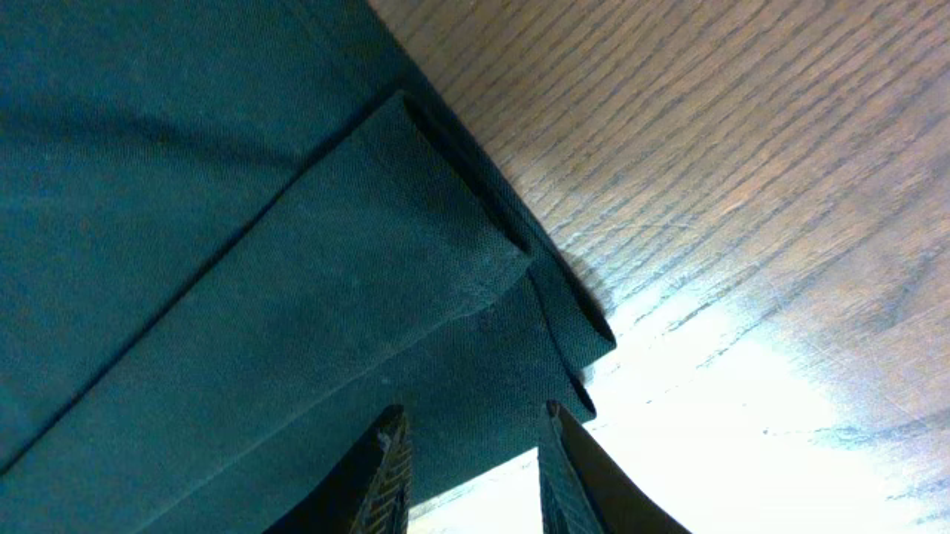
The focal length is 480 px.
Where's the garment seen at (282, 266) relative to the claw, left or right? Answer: left
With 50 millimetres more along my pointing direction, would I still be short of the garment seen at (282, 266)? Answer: yes
